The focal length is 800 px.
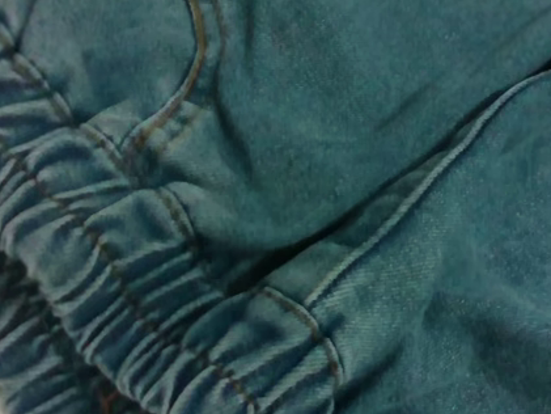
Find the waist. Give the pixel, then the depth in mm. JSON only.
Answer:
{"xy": [73, 281], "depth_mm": 184}

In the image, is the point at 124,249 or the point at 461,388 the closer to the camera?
the point at 124,249

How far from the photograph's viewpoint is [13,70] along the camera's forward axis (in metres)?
0.203

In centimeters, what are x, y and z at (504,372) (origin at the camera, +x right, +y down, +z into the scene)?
(7.0, 5.1, 24.4)

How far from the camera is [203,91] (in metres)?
0.233

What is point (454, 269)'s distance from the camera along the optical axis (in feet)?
0.819

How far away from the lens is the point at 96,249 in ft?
0.621

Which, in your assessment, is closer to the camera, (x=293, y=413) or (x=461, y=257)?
(x=293, y=413)

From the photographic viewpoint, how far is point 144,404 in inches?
7.31

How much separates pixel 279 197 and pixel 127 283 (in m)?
0.053

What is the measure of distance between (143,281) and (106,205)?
0.82 inches

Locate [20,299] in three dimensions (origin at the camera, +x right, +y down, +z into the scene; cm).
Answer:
(-6.1, 2.2, 19.2)

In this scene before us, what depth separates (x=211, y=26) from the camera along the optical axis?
0.244 m

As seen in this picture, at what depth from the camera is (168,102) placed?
0.739 feet

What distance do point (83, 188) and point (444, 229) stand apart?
0.110m

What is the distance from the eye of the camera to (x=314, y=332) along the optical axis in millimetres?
203

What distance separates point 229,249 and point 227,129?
0.133ft

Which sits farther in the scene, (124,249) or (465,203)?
(465,203)
